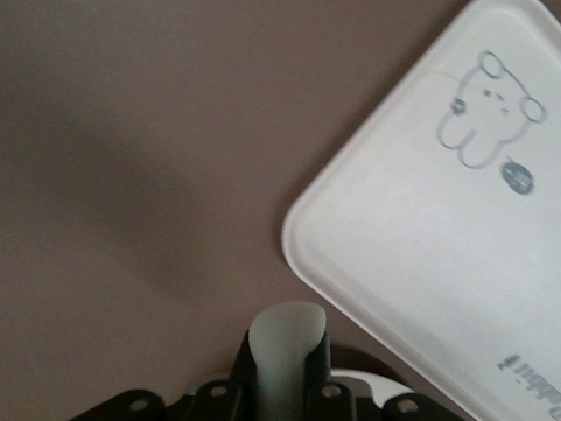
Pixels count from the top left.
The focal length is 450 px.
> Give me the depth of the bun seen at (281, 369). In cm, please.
Roughly 13.3 centimetres from the viewpoint.
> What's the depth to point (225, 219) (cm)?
I'd estimate 27.9 centimetres.
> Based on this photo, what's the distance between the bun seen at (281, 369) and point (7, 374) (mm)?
Looks like 233 millimetres.
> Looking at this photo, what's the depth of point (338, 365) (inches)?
Roughly 11.9 inches.
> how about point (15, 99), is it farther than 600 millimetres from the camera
no
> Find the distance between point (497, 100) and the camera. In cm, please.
Maybe 27.3 centimetres.
